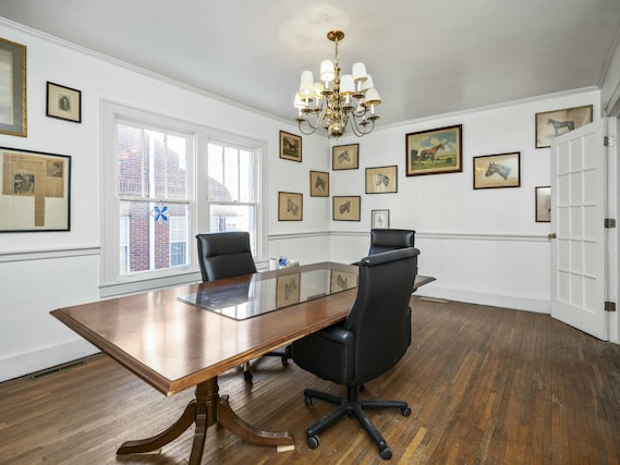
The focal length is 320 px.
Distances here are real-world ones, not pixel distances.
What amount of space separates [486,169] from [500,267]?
1.27 meters

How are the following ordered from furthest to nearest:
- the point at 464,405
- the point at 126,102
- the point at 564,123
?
the point at 564,123 > the point at 126,102 > the point at 464,405

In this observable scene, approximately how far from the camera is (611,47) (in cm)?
251

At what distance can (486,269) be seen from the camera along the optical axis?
4.08 meters

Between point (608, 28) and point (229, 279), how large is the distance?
3.37 metres

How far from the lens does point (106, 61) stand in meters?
2.86

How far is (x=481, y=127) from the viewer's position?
4.06 m

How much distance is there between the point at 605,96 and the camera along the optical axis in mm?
3040

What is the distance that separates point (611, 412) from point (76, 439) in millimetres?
3009

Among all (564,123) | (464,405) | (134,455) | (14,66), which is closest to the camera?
(134,455)

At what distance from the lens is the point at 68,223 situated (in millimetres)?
2689

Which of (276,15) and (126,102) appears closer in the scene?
(276,15)

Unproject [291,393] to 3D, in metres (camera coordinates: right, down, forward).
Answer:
(-0.12, 1.08, 2.15)

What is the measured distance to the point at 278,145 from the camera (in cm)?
451

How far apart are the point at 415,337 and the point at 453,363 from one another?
1.86ft

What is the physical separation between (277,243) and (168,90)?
222 centimetres

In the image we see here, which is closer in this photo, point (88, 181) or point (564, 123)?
point (88, 181)

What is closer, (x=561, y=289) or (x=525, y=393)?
(x=525, y=393)

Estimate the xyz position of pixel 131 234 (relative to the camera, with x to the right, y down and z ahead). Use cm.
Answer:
(-169, 2, 312)

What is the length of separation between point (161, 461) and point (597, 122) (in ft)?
13.8

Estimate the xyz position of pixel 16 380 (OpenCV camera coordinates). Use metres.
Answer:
(-2.11, 1.07, 2.41)

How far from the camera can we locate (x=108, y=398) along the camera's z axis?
2144 mm

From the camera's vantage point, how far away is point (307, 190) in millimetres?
5022
